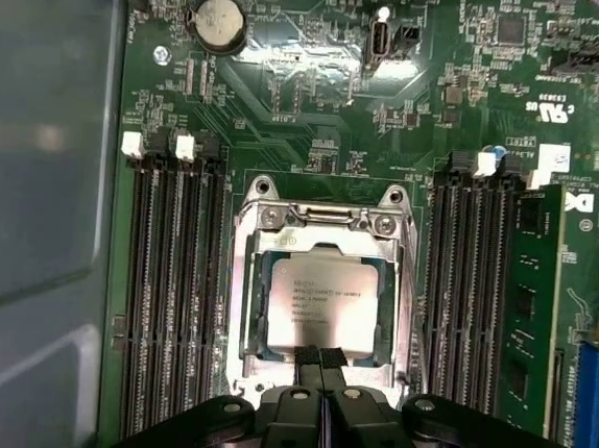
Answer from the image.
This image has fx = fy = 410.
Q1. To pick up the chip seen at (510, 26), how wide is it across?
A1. 0.4 in.

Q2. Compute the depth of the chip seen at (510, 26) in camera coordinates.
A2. 6.8 in.

